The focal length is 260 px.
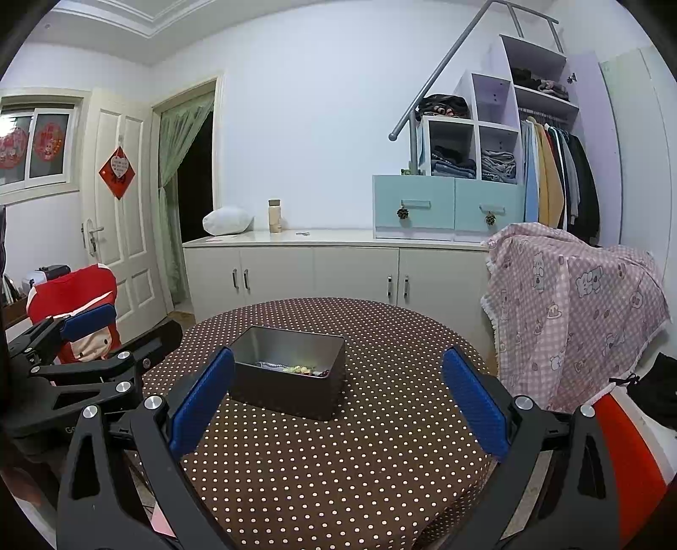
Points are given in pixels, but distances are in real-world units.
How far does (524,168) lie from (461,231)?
46.3 centimetres

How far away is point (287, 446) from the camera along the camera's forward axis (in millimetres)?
231

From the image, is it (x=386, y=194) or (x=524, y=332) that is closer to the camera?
(x=524, y=332)

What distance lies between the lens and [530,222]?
0.926 meters

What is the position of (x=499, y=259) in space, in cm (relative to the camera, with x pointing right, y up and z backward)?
(67.2, 6.8, -93.9)

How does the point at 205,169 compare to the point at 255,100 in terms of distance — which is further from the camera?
the point at 205,169

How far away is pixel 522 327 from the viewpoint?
2.515 feet

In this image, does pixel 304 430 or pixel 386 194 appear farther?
pixel 386 194

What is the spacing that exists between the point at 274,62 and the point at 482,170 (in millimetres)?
1497

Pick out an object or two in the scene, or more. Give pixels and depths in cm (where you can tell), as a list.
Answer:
- jewelry [300, 370]
- tin [292, 391]: 26.4 cm

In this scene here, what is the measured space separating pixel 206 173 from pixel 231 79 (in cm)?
91.7

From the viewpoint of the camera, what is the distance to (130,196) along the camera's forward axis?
1534 mm

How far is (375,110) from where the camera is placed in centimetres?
129.7

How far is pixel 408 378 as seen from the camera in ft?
1.117

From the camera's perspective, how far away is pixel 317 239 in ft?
3.909

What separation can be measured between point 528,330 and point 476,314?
13.46 inches

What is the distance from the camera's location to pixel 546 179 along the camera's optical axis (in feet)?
2.761

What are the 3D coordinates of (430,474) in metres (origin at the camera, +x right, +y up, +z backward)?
(0.089, -0.192, -0.187)
